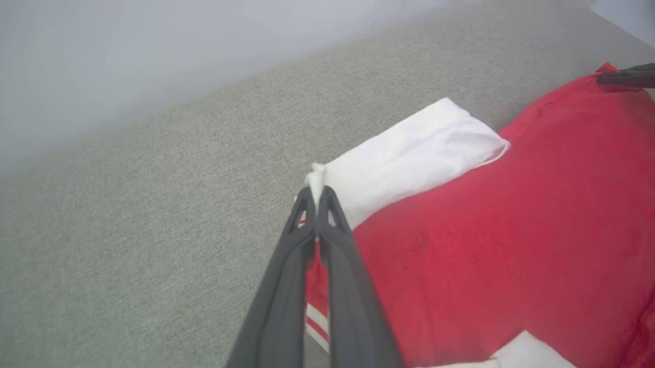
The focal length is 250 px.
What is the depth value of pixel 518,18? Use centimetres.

It's about 38.9 centimetres away.

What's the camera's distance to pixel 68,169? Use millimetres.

The depth is 246 millimetres.

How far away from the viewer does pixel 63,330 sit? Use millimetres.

I'd say 170 millimetres.

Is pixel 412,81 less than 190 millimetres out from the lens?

No.

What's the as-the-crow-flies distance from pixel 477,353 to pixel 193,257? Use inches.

Straight line: 8.7 inches.

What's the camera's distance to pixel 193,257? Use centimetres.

Around 19.7 centimetres.

